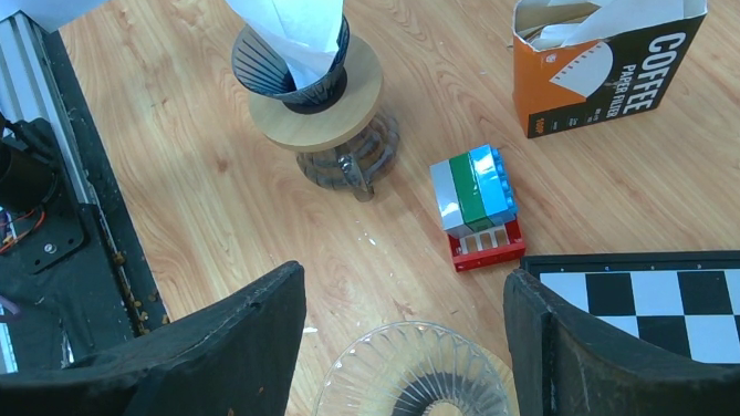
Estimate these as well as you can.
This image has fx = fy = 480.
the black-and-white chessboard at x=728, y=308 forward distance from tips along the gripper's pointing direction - 9.8 cm
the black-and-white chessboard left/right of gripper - Right
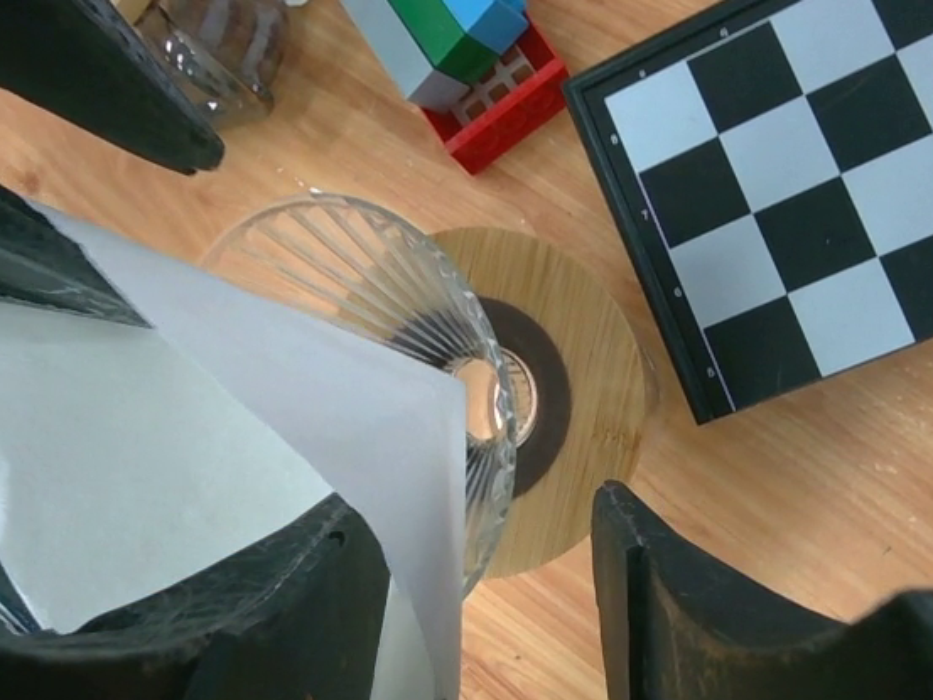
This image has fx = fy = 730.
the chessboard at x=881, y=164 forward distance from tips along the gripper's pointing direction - 16.6 cm
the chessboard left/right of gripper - Right
